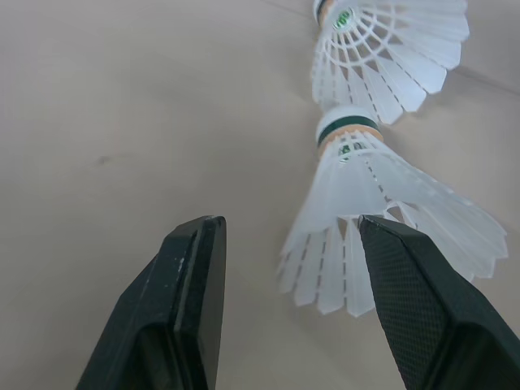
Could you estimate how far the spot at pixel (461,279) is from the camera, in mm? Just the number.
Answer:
64
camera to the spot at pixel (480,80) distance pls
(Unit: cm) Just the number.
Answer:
20
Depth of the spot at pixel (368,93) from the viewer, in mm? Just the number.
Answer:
183
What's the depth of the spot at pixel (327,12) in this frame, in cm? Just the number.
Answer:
18
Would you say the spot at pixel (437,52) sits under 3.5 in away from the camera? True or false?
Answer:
False.
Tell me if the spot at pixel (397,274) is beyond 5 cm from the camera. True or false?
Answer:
True.
